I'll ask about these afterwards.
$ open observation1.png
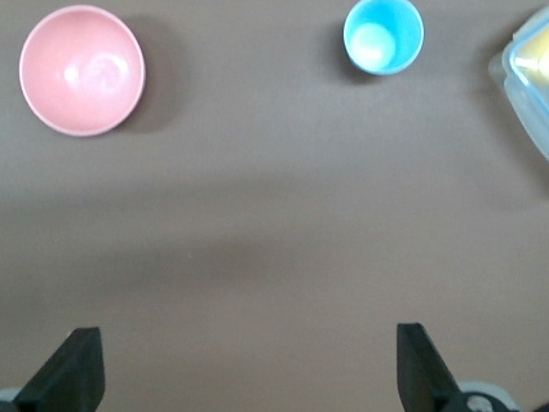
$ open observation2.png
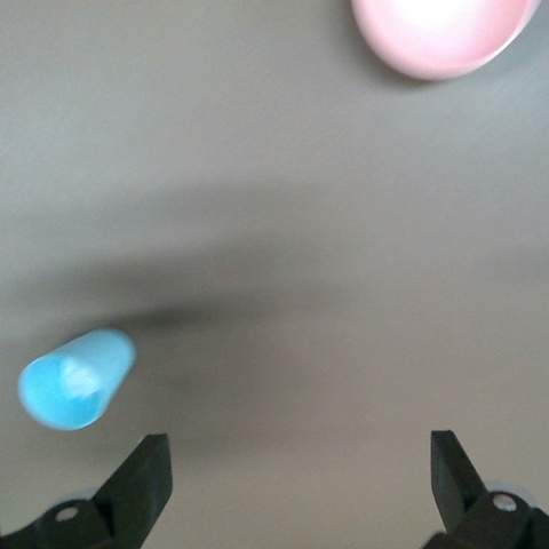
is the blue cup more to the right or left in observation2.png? left
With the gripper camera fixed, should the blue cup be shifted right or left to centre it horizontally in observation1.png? left
